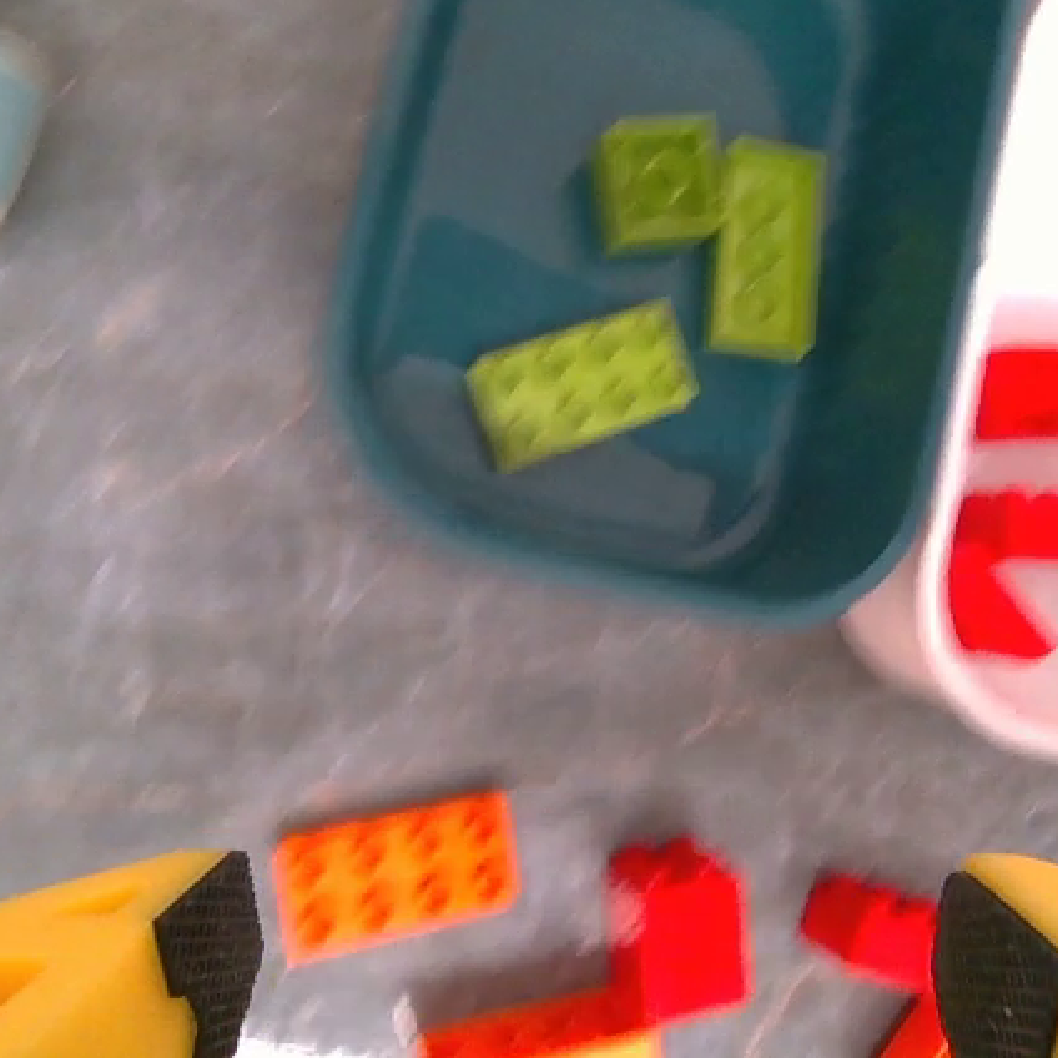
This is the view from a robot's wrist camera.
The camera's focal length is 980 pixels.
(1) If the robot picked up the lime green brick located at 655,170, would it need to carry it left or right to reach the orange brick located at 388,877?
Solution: left
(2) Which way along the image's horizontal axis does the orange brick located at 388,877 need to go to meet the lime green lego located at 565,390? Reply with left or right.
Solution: right
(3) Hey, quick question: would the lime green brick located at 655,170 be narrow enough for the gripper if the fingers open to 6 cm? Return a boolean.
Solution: true
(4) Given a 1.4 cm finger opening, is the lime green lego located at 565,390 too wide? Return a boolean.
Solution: true
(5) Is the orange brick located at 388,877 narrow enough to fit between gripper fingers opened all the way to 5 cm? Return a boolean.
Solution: true
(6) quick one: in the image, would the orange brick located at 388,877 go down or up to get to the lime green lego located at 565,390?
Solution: up
